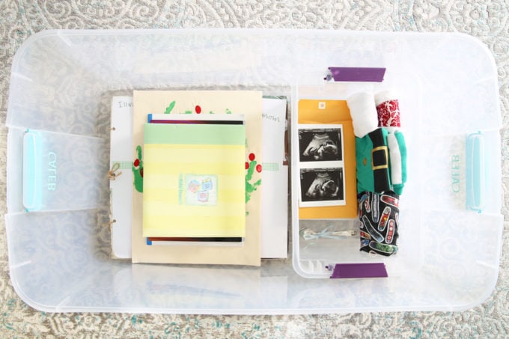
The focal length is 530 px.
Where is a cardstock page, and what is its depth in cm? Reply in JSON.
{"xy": [250, 182], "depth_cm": 89.8}
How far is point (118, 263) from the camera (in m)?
0.91
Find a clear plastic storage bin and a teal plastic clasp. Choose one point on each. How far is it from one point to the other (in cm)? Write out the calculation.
Clear plastic storage bin: pixel (297, 74), depth ≈ 85.7 cm
Teal plastic clasp: pixel (475, 172), depth ≈ 81.7 cm
Gap across the image ≈ 31.5 cm
Depth gap = 85.7 - 81.7 = 4.0 cm
Distance = sqrt(gap across the image^2 + depth gap^2) = sqrt(31.5^2 + 4.0^2) = 31.8 cm
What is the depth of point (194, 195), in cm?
86.8
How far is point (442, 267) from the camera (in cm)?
85.5
